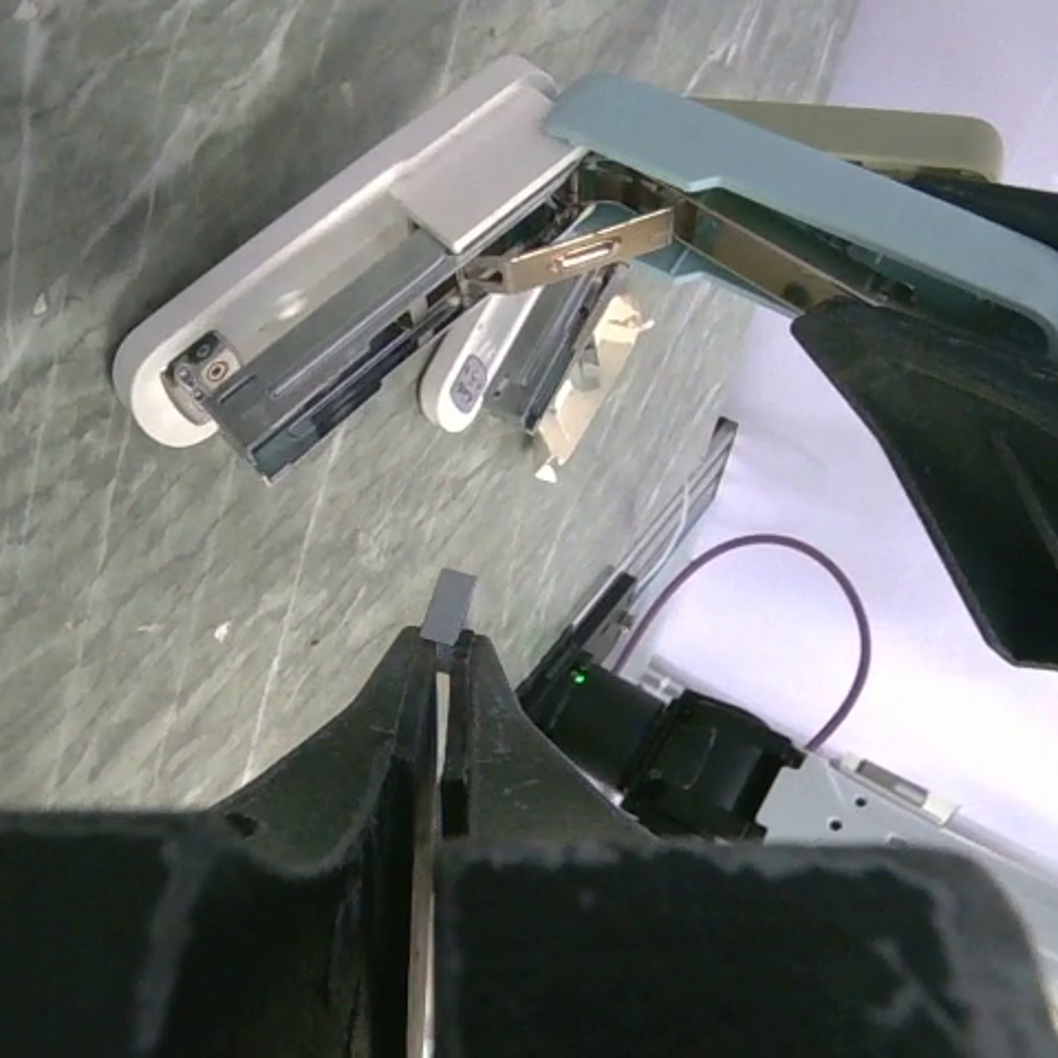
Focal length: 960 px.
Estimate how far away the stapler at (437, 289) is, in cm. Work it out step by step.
Physical size ≈ 14.2 cm
Opposite edges: (115, 366), (896, 181)
Size in pixels = √((896 - 115)² + (366 - 181)²) = 803 px
Distance from the camera = focal length · physical size / size in pixels = 960 · 14.2 / 803 = 17.0 cm
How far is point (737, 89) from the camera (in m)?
0.399
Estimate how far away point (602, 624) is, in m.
0.609
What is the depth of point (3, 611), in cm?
17.5
